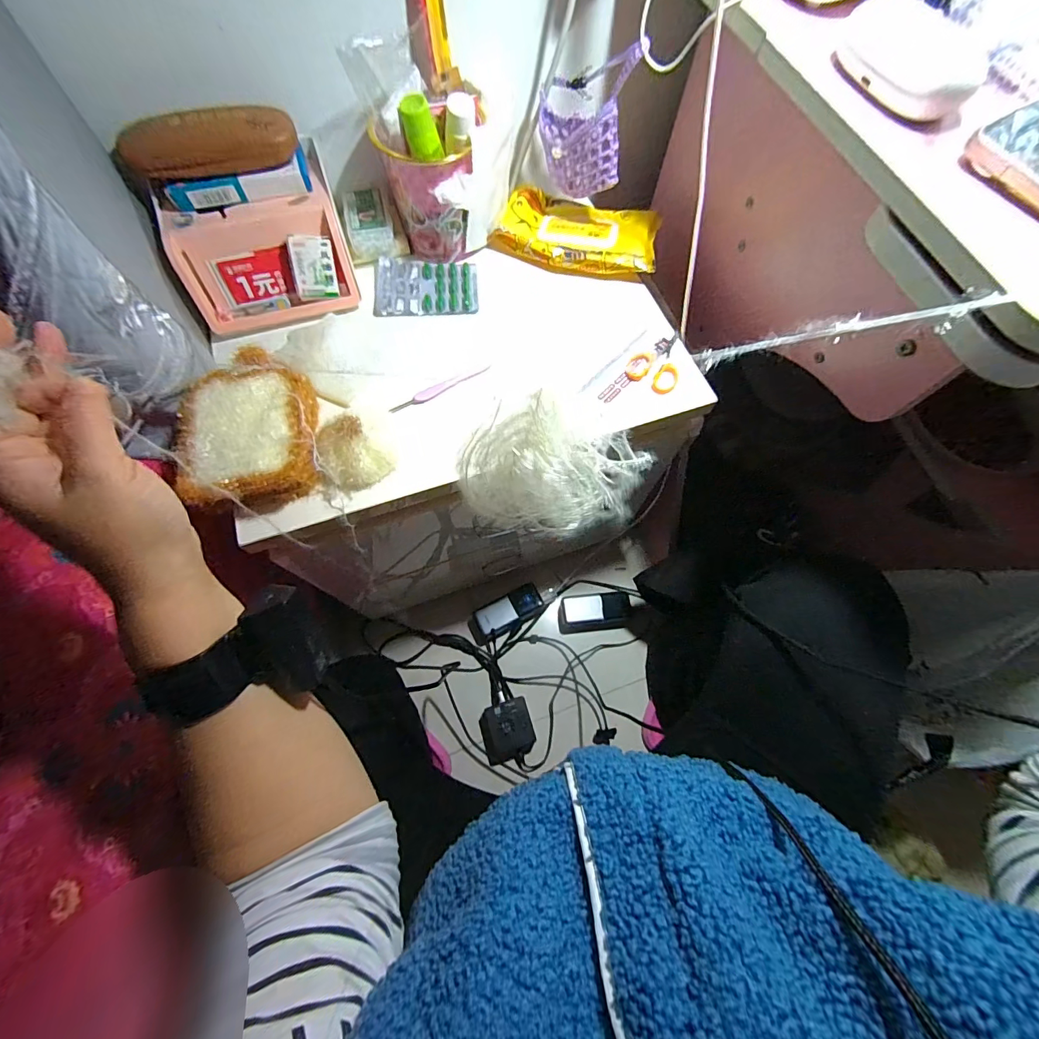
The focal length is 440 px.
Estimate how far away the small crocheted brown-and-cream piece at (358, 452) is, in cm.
40.8
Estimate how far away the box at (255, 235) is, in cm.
47.7
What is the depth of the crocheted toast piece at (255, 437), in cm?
41.3
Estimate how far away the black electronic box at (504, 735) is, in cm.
74.9
